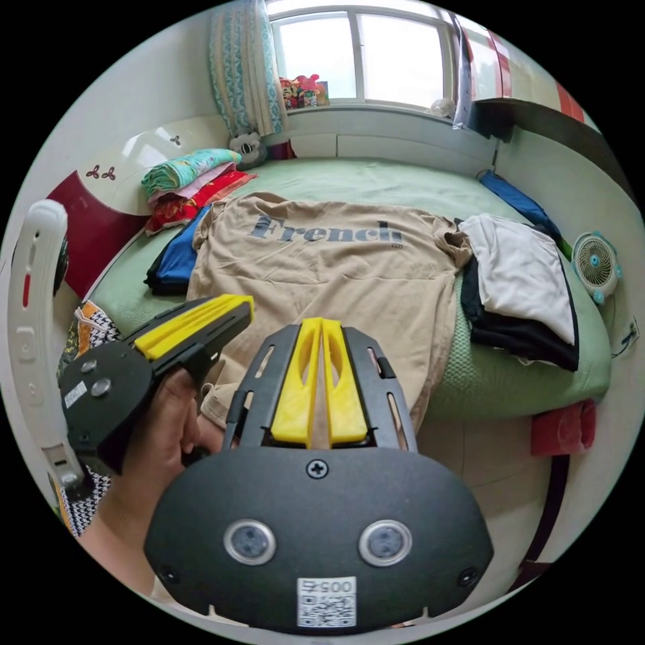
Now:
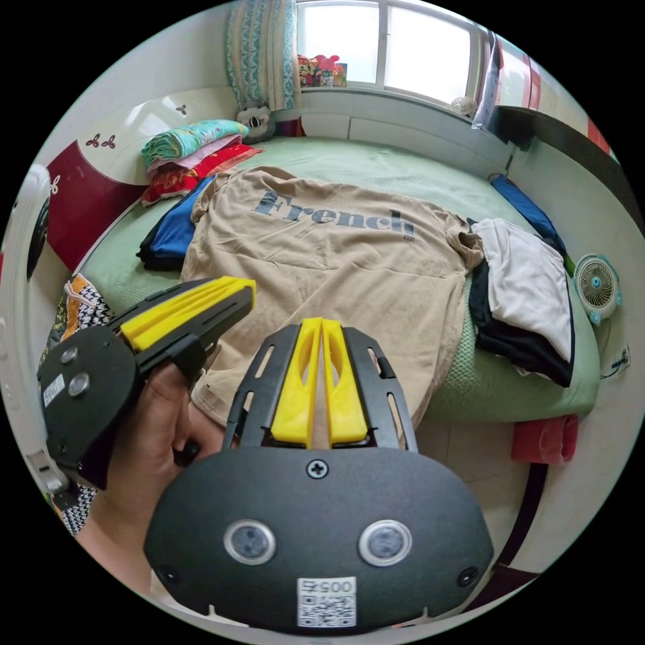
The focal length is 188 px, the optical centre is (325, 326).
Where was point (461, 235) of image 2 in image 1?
[447, 235]
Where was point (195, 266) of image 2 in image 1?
[198, 289]
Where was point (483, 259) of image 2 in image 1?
[472, 255]
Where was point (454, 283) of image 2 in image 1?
[444, 282]
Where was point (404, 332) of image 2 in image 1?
[395, 335]
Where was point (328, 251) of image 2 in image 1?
[320, 266]
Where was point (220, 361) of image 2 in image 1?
[225, 376]
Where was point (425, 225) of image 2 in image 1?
[412, 231]
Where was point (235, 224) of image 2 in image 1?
[233, 248]
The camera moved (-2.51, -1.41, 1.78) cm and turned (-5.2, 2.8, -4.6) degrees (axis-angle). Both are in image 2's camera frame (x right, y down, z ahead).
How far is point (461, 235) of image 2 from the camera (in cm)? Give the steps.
In image 1: (447, 235)
Lens distortion: too large to triangulate
Depth by eye ≈ 35.4 cm
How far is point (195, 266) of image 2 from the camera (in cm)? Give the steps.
In image 1: (198, 289)
Lens distortion: too large to triangulate
Depth by eye ≈ 33.6 cm
